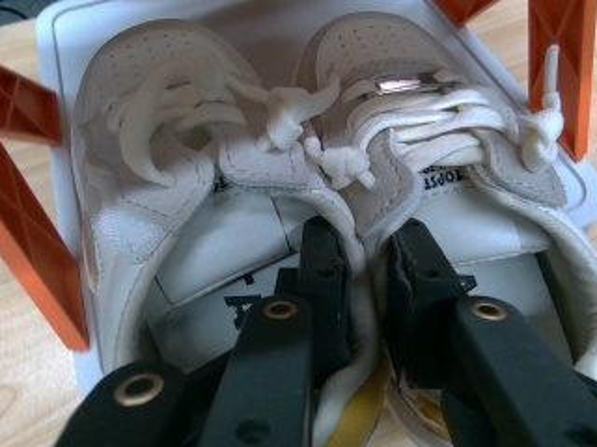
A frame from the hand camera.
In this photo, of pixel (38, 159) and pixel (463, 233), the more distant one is pixel (38, 159).
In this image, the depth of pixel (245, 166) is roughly 9.6 centimeters.
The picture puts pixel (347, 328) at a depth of 8.8 centimeters.
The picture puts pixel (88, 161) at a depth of 10.8 centimeters.
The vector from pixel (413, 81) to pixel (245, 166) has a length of 5.9 centimeters.
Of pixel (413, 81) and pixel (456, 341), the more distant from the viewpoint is pixel (413, 81).
